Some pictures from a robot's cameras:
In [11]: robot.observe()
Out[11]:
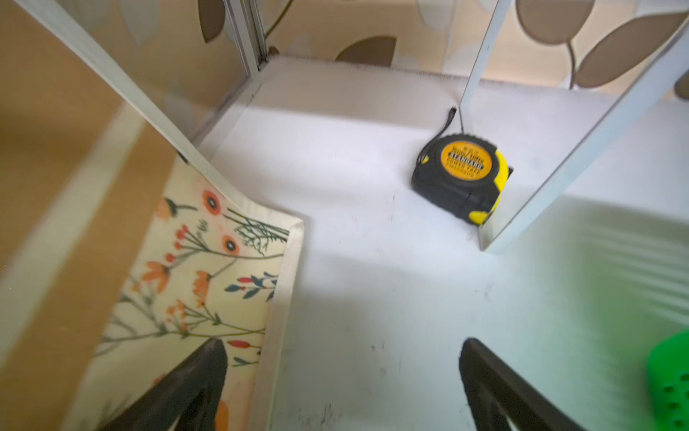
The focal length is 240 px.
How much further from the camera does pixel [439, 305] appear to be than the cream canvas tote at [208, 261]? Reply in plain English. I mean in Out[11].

The distance from the camera to pixel [439, 305] minus the distance to the cream canvas tote at [208, 261] comes out to 0.047 metres.

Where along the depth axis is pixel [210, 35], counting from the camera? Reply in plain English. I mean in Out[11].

Along the camera's viewing axis, pixel [210, 35] is 0.295 metres out.

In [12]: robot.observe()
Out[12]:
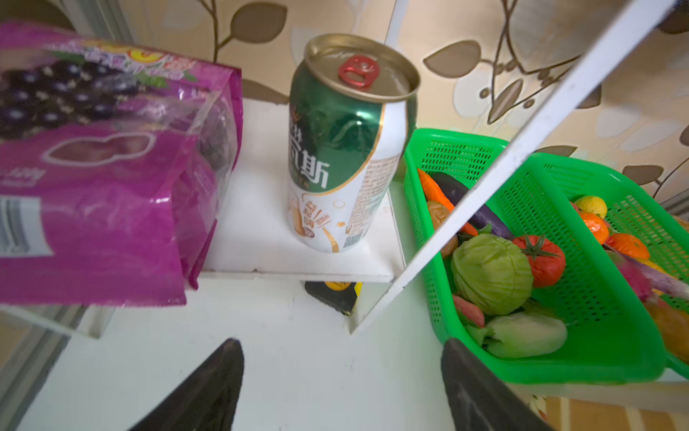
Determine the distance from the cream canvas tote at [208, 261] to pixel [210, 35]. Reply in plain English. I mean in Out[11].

The direct distance between the cream canvas tote at [208, 261] and pixel [210, 35] works out to 0.301 metres.

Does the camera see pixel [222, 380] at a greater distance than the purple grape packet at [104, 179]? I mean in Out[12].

no

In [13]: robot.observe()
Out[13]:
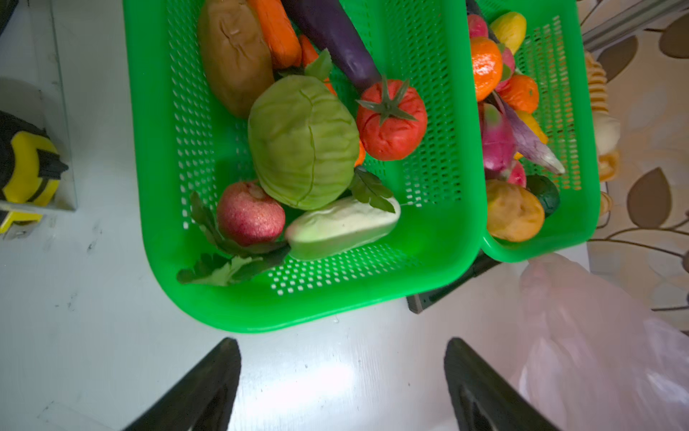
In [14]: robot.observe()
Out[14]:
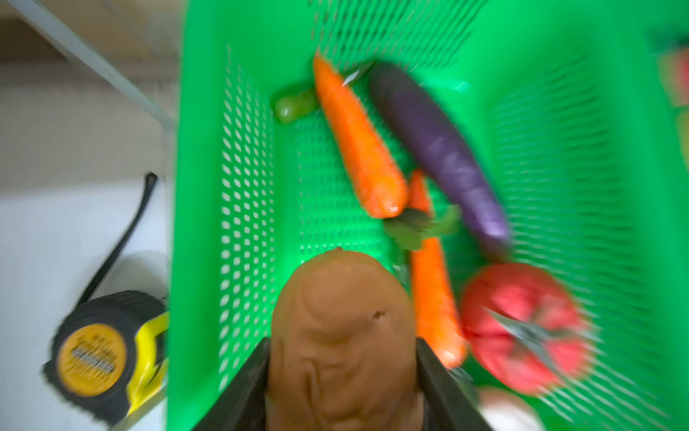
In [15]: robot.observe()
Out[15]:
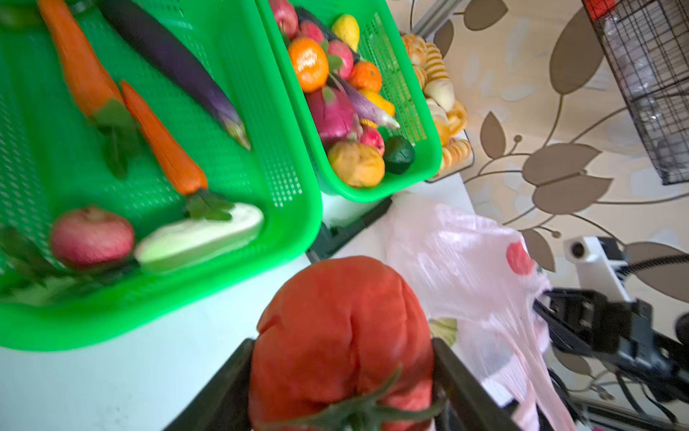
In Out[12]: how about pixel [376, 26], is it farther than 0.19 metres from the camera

yes

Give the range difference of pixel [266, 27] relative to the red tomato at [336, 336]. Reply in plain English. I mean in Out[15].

The depth offset of pixel [266, 27] relative to the red tomato at [336, 336] is 0.232 metres.

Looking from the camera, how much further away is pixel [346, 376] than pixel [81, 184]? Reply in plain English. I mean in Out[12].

Subtracting the depth of pixel [81, 184] from that of pixel [346, 376] gives 0.184 metres.

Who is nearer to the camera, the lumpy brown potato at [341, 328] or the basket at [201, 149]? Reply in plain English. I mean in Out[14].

Comparing how far the lumpy brown potato at [341, 328] and the basket at [201, 149] are from the camera, the nearer is the lumpy brown potato.

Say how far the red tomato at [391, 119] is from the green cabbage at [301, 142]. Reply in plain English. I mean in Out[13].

The direct distance between the red tomato at [391, 119] and the green cabbage at [301, 142] works out to 0.107 metres.

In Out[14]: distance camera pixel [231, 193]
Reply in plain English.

The distance between the lens and pixel [231, 193] is 0.141 metres.

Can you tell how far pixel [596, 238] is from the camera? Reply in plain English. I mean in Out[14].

The range from the camera to pixel [596, 238] is 0.158 metres.

